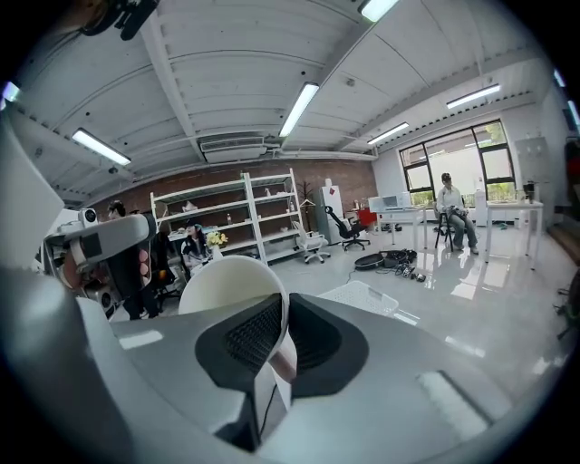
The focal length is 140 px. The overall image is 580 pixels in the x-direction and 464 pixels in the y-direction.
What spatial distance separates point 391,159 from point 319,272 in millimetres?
4880

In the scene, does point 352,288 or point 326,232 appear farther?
point 326,232

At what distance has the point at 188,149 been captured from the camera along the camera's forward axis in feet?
7.791

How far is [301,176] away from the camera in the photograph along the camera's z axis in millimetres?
3747

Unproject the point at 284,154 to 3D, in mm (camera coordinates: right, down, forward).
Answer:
(-80, -1864, 3243)

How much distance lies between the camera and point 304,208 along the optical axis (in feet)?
11.708

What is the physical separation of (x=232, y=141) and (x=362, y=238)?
3848 mm

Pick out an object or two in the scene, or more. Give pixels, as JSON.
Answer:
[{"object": "cup", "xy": [227, 279]}]

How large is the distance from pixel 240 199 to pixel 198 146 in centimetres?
151.4

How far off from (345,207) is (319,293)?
3.460m

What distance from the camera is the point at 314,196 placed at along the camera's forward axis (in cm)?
371.1

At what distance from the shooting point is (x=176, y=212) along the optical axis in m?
2.705

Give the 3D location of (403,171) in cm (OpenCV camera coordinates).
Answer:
(409.5, -197.3, 376.8)

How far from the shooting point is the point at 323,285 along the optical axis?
5.864 feet

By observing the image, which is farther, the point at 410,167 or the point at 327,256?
the point at 410,167

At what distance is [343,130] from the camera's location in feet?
9.615

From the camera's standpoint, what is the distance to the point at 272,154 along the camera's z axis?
3.244 meters

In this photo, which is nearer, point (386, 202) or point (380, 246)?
point (386, 202)
